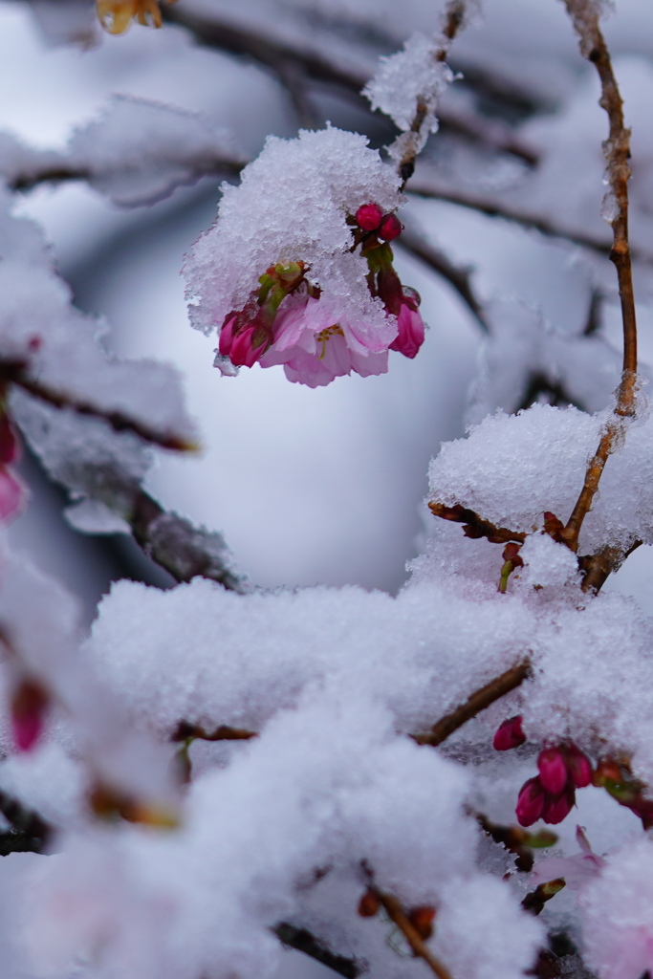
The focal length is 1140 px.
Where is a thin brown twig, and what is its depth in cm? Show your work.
Location: (616, 254)
Opposite edges: (588, 0), (588, 572)
Apparent span = 572 − 0 = 572 px
Real span ≈ 11.3 cm
Depth = focal length × real span ÷ apparent span = 1140 × 11.3 ÷ 572 = 22.5 cm
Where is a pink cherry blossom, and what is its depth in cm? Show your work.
Location: (325, 344)
Opposite edges: (273, 339), (386, 351)
Apparent span = √((386 − 273)² + (351 − 339)²) = 114 px
Real span ≈ 2.4 cm
Depth = focal length × real span ÷ apparent span = 1140 × 2.4 ÷ 114 = 24.0 cm
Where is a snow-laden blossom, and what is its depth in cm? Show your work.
Location: (309, 268)
Opposite edges: (294, 379), (320, 132)
Apparent span = √((320 − 294)² + (379 − 132)²) = 248 px
Real span ≈ 5.0 cm
Depth = focal length × real span ÷ apparent span = 1140 × 5.0 ÷ 248 = 23.0 cm
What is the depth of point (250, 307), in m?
0.230
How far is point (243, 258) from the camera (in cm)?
22.7
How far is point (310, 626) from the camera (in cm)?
20.7
